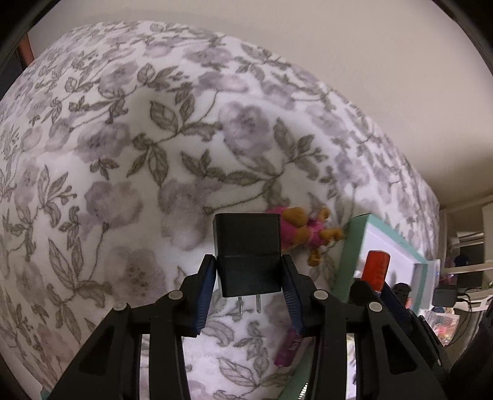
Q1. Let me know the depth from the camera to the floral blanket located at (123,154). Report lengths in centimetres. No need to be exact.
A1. 16

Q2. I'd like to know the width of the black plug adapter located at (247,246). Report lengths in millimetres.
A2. 40

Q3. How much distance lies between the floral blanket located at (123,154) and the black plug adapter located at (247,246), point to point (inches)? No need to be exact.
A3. 6

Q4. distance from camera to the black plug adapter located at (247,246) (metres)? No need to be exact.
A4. 0.11

